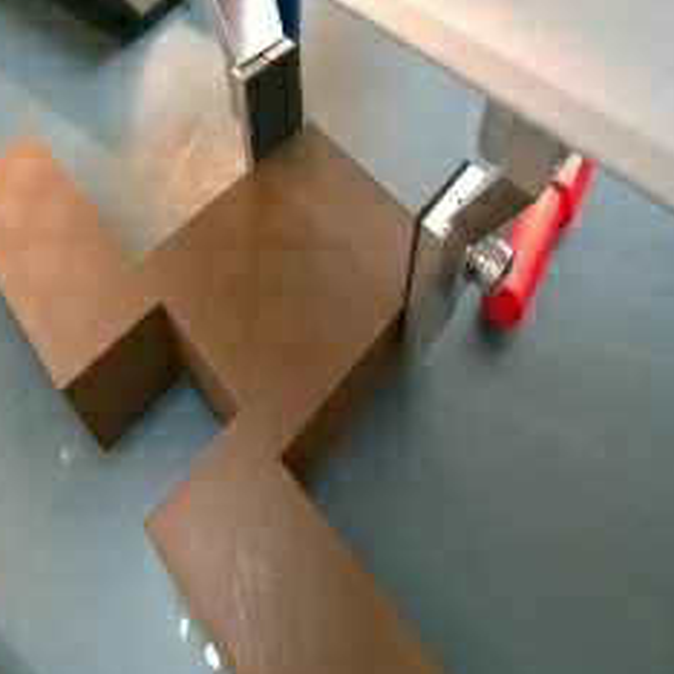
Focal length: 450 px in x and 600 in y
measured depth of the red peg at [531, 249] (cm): 16
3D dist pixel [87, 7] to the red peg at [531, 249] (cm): 23
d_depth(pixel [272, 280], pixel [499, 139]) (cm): 4
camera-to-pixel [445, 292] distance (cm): 13
